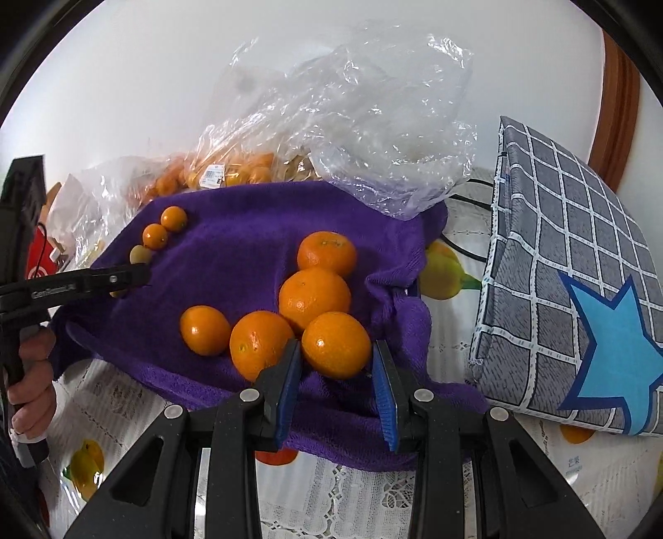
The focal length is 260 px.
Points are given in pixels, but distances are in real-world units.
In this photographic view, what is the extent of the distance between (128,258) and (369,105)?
322 mm

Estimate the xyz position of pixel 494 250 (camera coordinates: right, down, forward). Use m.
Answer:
(0.121, -0.024, 0.168)

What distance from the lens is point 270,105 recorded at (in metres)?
0.297

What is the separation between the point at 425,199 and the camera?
0.597ft

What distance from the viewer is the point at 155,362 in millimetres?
148

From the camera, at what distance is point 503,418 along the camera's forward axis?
60mm

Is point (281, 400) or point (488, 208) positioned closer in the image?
point (281, 400)

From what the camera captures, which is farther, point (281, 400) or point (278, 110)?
point (278, 110)

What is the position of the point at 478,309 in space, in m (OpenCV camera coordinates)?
(0.094, 0.018, 0.150)

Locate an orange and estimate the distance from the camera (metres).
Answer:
(335,345), 0.108 metres

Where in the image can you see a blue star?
[572,290]

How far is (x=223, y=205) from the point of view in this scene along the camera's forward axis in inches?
10.20

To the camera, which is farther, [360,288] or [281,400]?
[360,288]

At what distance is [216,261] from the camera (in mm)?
218

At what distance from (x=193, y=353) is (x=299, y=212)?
162 millimetres

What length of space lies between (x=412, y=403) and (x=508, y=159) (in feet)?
0.817

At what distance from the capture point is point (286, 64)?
0.870 feet

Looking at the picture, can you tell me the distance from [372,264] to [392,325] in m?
0.053

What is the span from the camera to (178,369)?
0.477ft

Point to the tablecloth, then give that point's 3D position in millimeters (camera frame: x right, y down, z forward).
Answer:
(373,497), at (18, 108, 93)
